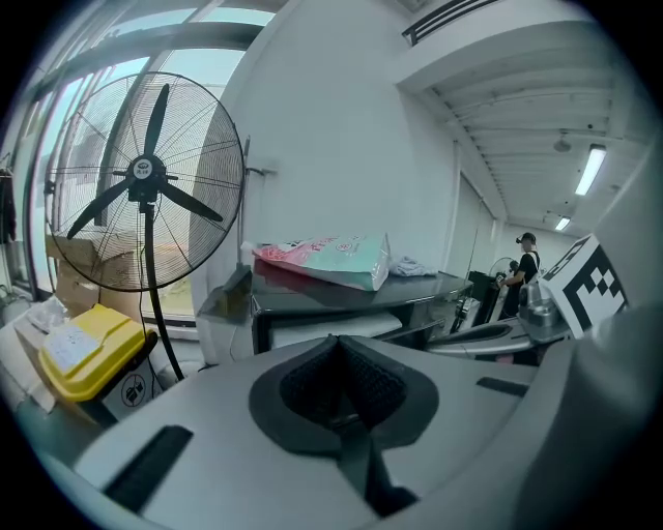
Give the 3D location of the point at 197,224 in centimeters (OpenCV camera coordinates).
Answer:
(-59.5, -17.3, 54.9)

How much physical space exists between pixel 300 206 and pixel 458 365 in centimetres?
86.9

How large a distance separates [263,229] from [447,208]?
1.893 meters

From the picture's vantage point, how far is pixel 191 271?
0.457 m

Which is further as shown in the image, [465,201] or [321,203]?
[465,201]

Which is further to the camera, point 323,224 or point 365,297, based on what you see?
point 323,224

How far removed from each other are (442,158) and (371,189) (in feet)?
3.888

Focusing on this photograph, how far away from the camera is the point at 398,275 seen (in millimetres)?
343

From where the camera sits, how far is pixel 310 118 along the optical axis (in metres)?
0.692

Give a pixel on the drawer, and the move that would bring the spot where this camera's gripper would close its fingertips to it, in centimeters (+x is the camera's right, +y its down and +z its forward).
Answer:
[326,327], offset (-1.5, 2.0, 6.2)

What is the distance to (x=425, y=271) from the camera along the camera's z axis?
0.389 m

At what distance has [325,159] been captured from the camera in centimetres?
80.1

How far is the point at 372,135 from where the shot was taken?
883 mm

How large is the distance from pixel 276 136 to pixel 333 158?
13.47 inches

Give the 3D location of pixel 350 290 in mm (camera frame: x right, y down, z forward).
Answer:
(24, 37, 213)

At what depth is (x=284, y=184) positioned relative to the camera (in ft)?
2.440

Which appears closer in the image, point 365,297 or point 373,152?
point 365,297

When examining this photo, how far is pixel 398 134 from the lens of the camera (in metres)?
0.974
